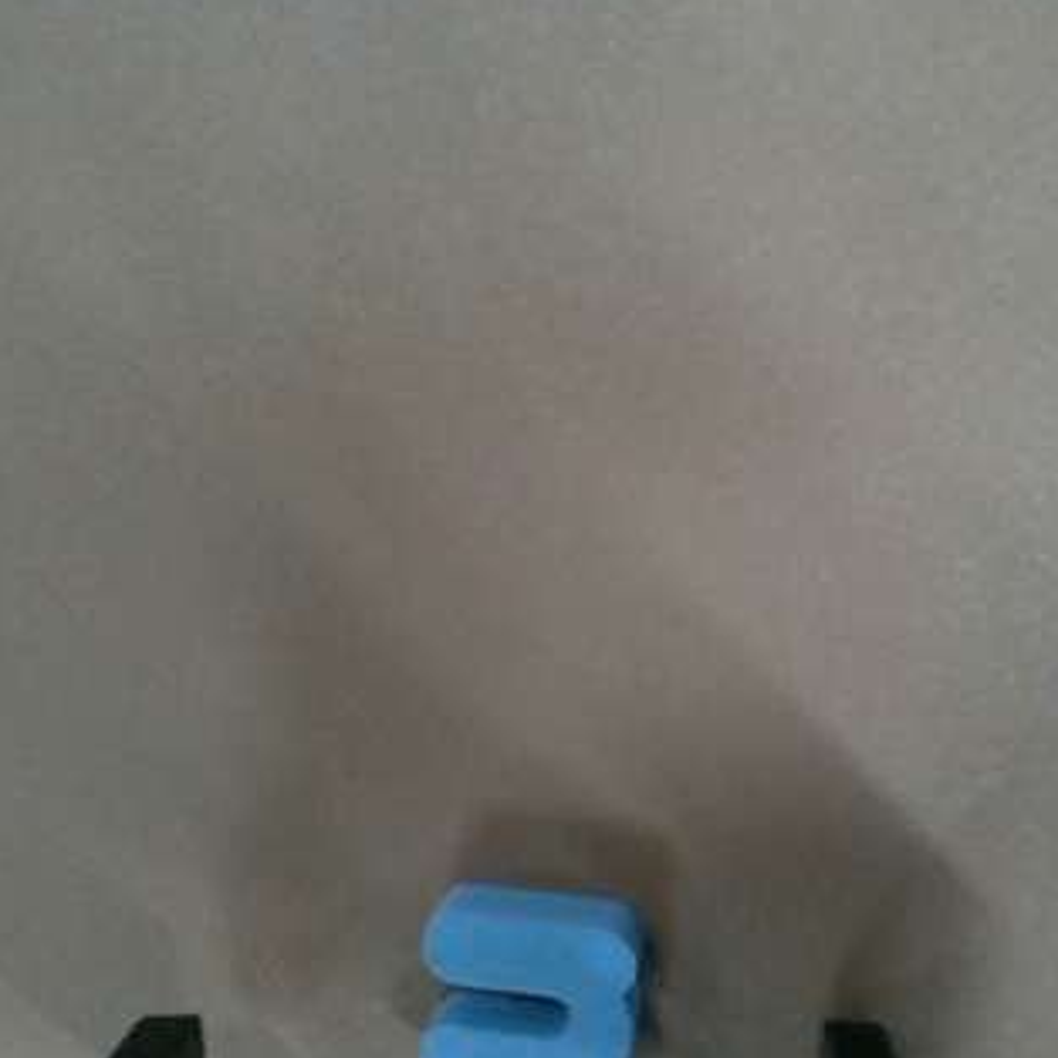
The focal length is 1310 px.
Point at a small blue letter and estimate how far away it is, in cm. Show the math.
Position in the image: (532, 1046)
Edges: (420, 1041), (633, 1048)
Size in the image = sqrt((633 - 420)**2 + (1048 - 1041)**2) = 213 px
True size ~ 2.3 cm
Distance from the camera = focal length * true size / size in the image = 1310 * 2.3 / 213 = 14.1 cm
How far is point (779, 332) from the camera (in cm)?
13.2
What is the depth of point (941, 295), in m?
0.129
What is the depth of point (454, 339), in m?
0.136
